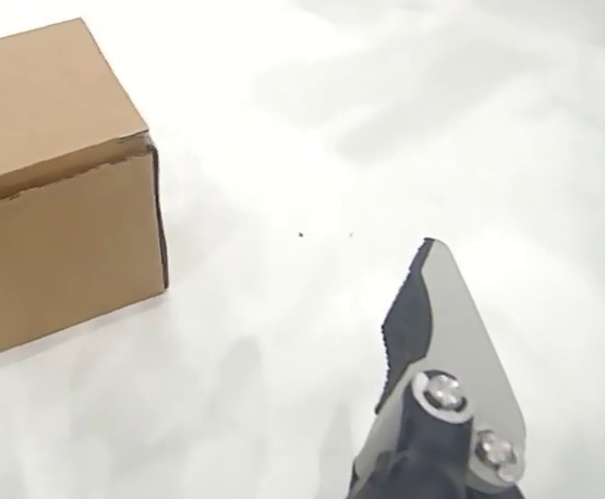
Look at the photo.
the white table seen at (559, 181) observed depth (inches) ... 11.1
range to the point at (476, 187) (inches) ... 10.7
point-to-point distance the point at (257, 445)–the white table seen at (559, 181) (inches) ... 7.6
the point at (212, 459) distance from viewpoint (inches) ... 7.1
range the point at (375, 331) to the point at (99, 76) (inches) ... 5.6
